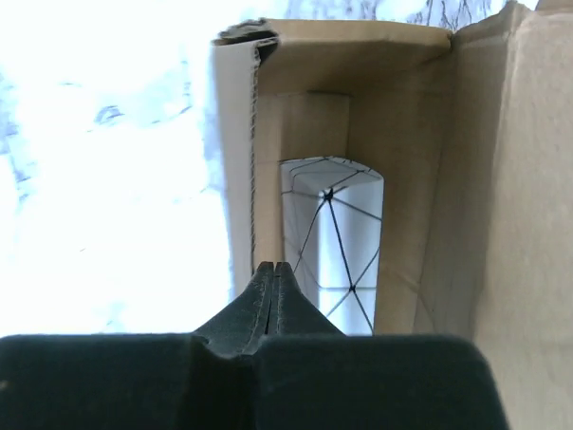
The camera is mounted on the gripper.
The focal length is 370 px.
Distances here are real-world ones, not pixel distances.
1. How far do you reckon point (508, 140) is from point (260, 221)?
Around 139 mm.
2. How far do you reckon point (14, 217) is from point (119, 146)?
Around 62 mm.
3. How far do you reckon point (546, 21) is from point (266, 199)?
Around 145 mm.
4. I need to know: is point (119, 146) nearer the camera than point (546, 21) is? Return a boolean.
False
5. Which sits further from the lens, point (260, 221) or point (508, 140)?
Point (260, 221).
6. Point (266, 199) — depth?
Around 205 mm.
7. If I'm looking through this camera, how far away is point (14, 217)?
Around 182 mm.
